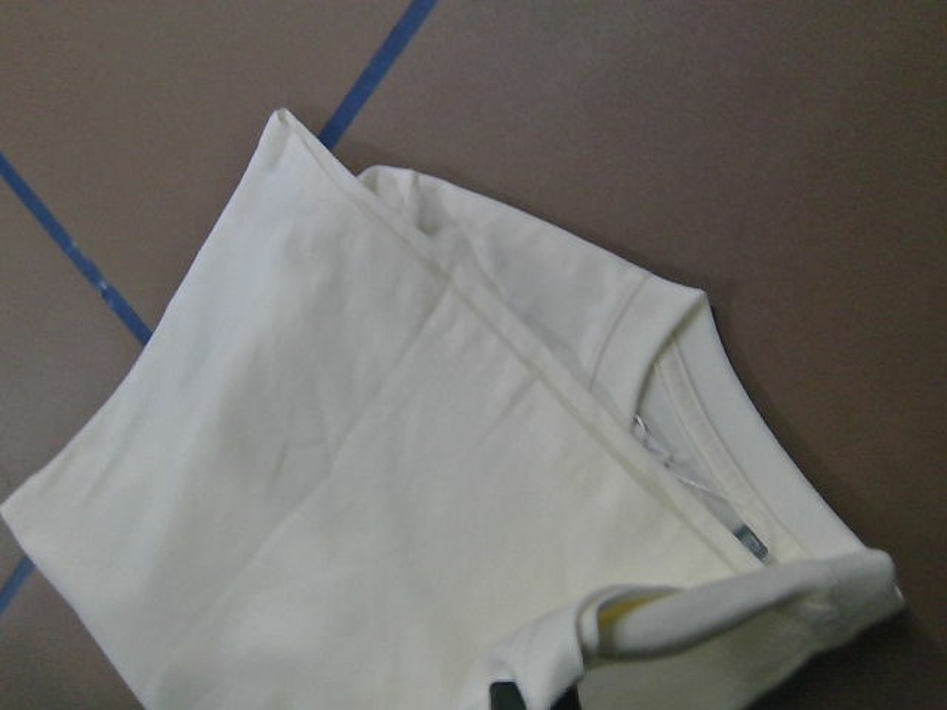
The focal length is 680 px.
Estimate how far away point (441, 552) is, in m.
0.30
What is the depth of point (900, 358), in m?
0.24
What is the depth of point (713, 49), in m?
0.26
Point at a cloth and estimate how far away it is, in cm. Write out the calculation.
Location: (422, 451)
Edges: (132, 368), (795, 666)
Size in pixels = sqrt((795 - 132)^2 + (666 - 368)^2) = 727 px
Real size: about 34.2 cm
Distance from the camera = focal length * real size / size in pixels = 680 * 34.2 / 727 = 32.0 cm
